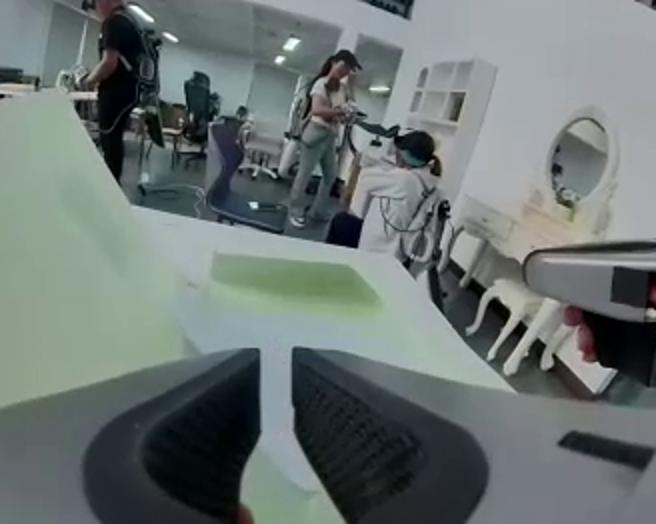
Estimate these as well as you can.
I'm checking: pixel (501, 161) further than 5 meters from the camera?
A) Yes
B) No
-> B
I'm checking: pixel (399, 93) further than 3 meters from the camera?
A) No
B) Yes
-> B
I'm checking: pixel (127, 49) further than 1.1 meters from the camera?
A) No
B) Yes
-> B
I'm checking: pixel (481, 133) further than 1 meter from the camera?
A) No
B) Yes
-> B
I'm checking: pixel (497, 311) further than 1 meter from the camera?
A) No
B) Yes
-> B
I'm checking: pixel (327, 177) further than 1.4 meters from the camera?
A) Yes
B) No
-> A
